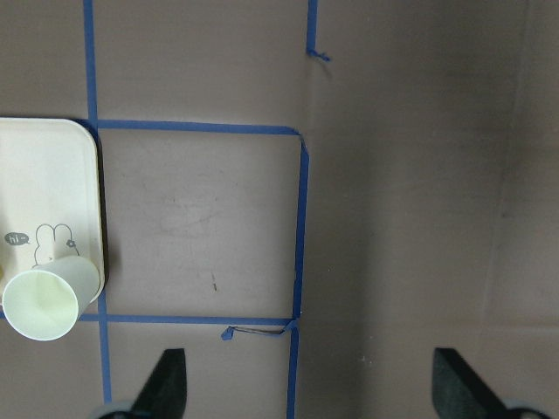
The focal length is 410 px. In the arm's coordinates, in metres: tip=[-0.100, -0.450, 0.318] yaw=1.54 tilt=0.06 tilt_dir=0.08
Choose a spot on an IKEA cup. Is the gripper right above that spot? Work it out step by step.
IKEA cup: at (45, 298)
Going straight down, the gripper lands at: (291, 211)
Error right in the picture ≈ -0.268 m
Error up in the picture ≈ -0.077 m
Picture right, in the arm's axes = (cos(yaw), sin(yaw)) = (cos(1.54), sin(1.54)) = (0.031, 1.000)
Picture up, in the arm's axes = (-sin(yaw), cos(yaw)) = (-1.000, 0.031)
Move = error right × picture right + error up × picture up = -0.268 × (0.031, 1.000) + (-0.077) × (-1.000, 0.031) = (0.069, -0.270) m
Target = tip + move = (-0.100, -0.450) + (0.069, -0.270) = (-0.031, -0.720) m
Length of the move = √(0.069² + (-0.270)²) = 0.279 m
Lined up (within 0.02 m)? 0.279 ≥ 0.02, so no
